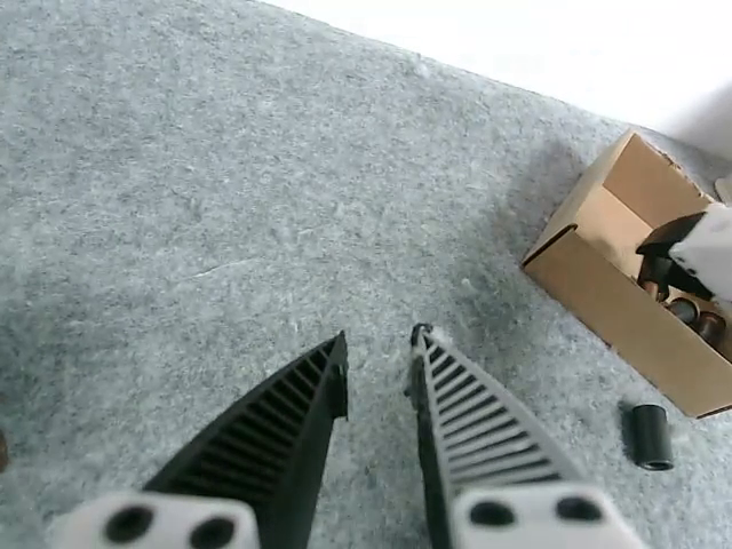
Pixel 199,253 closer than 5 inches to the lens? no
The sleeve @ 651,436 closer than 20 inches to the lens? yes
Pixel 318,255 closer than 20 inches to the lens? yes
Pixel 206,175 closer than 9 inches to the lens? no
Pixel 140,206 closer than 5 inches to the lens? no
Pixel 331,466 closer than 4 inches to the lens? no
